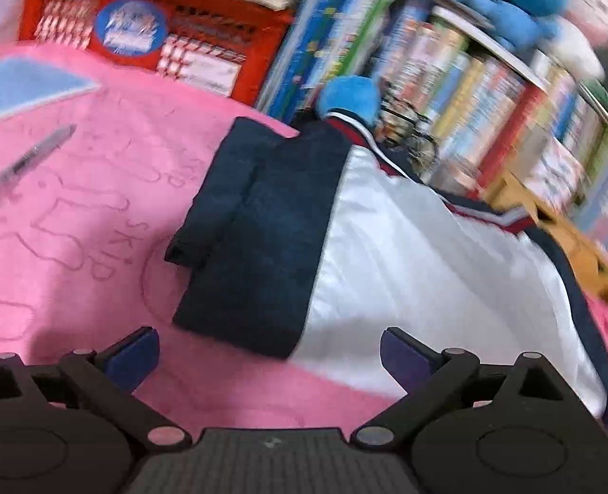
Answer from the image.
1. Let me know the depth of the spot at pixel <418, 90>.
approx. 17.1 in
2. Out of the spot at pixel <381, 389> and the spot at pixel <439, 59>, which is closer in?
the spot at pixel <381, 389>
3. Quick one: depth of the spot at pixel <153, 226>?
approx. 7.7 in
